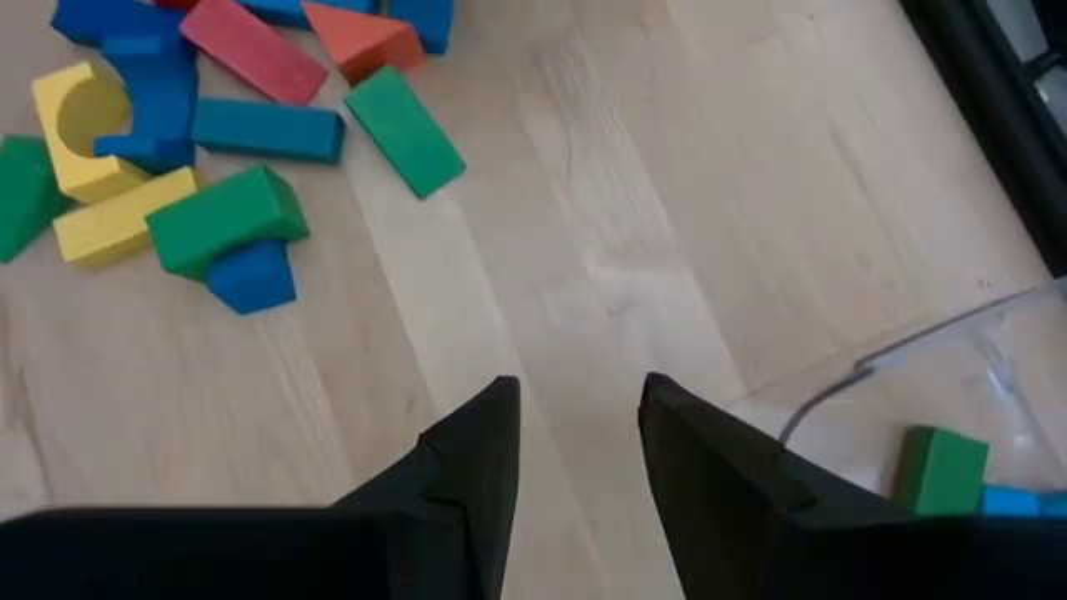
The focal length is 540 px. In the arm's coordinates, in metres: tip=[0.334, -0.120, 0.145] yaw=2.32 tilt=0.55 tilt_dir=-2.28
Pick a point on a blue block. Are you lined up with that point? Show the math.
Blue block: pixel (269, 130)
Going straight down, the gripper lands at: (582, 400)
Offset right in the image ≈ -0.153 m
Offset up in the image ≈ 0.130 m
Image right, in the arm's axes = (cos(yaw), sin(yaw)) = (cos(2.32), sin(2.32)) = (-0.681, 0.732)
Image up, in the arm's axes = (-sin(yaw), cos(yaw)) = (-0.732, -0.681)
Move = offset right * image right + offset up * image up = -0.153 * (-0.681, 0.732) + 0.130 * (-0.732, -0.681) = (0.009, -0.201) m
Goal = tip + move = (0.334, -0.120) + (0.009, -0.201) = (0.343, -0.321) m
Distance to move = sqrt(0.009^2 + (-0.201)^2) = 0.201 m
Lined up (within 0.02 m)? 0.201 >= 0.02, so no
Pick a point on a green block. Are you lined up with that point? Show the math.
Green block: pixel (387, 109)
Going straight down, the gripper lands at: (582, 400)
Offset right in the image ≈ -0.093 m
Offset up in the image ≈ 0.138 m
Image right, in the arm's axes = (cos(yaw), sin(yaw)) = (cos(2.32), sin(2.32)) = (-0.681, 0.732)
Image up, in the arm's axes = (-sin(yaw), cos(yaw)) = (-0.732, -0.681)
Move = offset right * image right + offset up * image up = -0.093 * (-0.681, 0.732) + 0.138 * (-0.732, -0.681) = (-0.038, -0.162) m
Goal = tip + move = (0.334, -0.120) + (-0.038, -0.162) = (0.296, -0.282) m
Distance to move = sqrt((-0.038)^2 + (-0.162)^2) = 0.166 m
Lined up (within 0.02 m)? 0.166 >= 0.02, so no
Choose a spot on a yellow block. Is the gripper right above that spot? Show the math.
Yellow block: pixel (84, 105)
Going straight down, the gripper lands at: (582, 400)
Offset right in the image ≈ -0.242 m
Offset up in the image ≈ 0.141 m
Image right, in the arm's axes = (cos(yaw), sin(yaw)) = (cos(2.32), sin(2.32)) = (-0.681, 0.732)
Image up, in the arm's axes = (-sin(yaw), cos(yaw)) = (-0.732, -0.681)
Move = offset right * image right + offset up * image up = -0.242 * (-0.681, 0.732) + 0.141 * (-0.732, -0.681) = (0.062, -0.273) m
Goal = tip + move = (0.334, -0.120) + (0.062, -0.273) = (0.396, -0.393) m
Distance to move = sqrt(0.062^2 + (-0.273)^2) = 0.280 m
Lined up (within 0.02 m)? 0.280 >= 0.02, so no
